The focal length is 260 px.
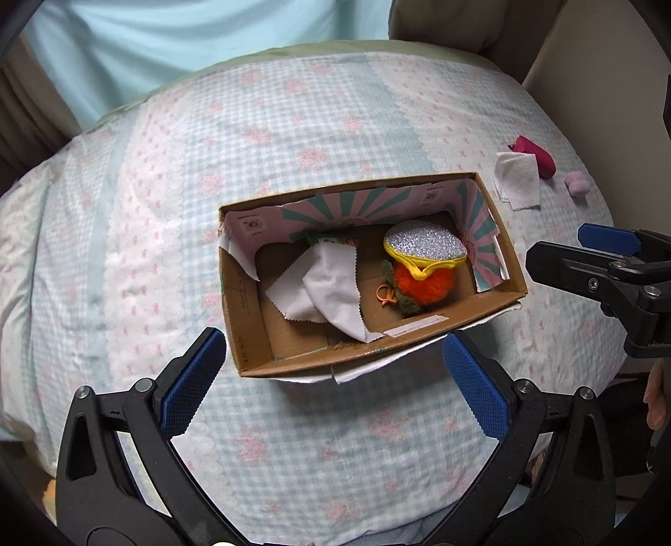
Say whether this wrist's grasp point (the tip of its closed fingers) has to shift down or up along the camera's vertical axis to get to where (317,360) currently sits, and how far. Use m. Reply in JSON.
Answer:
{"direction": "down", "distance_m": 0.057}

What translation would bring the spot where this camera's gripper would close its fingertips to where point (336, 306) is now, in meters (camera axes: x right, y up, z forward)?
(0.001, -0.018, 0.145)

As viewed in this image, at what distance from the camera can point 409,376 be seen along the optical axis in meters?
0.30

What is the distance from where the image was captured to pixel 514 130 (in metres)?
0.45

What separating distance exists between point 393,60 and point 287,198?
1.722ft

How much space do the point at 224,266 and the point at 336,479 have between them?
300 mm

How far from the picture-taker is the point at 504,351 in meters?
0.31

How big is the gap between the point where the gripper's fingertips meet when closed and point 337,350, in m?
0.13

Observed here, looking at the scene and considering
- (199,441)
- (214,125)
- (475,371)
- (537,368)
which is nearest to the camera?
(475,371)

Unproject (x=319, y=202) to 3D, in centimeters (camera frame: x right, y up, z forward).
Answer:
(-1.8, 6.1, 28.2)

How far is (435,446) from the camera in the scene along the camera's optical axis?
10.28 inches

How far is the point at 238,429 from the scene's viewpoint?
0.27 m

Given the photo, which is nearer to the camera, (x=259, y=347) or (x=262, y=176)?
(x=259, y=347)

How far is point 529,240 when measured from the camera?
0.37 m

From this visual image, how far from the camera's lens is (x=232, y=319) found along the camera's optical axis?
0.728 feet

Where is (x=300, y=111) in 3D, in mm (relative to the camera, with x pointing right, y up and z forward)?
(-67, 274, 430)

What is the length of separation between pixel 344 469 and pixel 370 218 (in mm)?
337

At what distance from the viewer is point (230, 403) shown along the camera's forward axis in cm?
27.6

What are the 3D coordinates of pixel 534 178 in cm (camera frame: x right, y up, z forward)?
(37.7, 15.0, 36.8)

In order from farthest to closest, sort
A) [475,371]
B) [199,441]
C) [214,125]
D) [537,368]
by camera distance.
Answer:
[214,125]
[537,368]
[199,441]
[475,371]

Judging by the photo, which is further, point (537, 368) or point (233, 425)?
point (537, 368)

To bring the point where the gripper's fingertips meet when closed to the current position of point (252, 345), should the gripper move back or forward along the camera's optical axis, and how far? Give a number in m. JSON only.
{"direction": "forward", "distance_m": 0.111}

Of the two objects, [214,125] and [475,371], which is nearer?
[475,371]

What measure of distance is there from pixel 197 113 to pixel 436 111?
50.4 cm

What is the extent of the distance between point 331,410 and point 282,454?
3.69 inches

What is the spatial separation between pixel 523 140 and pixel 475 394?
1.826ft

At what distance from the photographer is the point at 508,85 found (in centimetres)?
51.8
